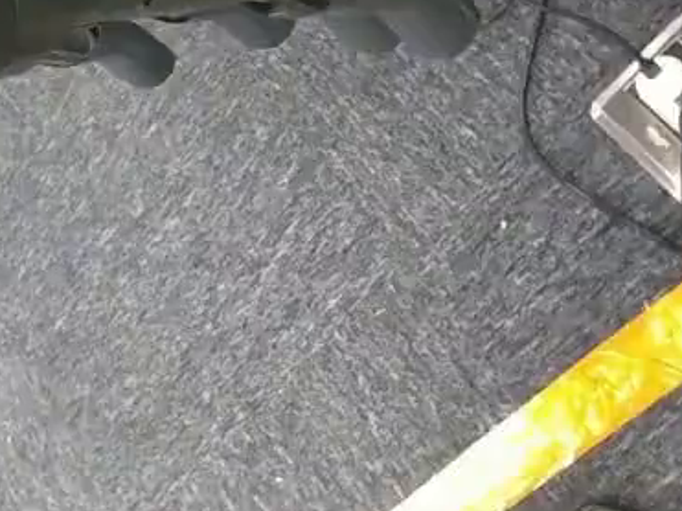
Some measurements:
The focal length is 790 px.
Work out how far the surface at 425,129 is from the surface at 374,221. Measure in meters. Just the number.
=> 0.096
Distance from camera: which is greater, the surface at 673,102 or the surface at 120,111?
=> surface at 120,111
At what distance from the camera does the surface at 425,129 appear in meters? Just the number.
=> 0.733
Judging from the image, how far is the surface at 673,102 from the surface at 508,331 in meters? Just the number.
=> 0.221
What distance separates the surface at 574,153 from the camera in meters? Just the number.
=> 0.665
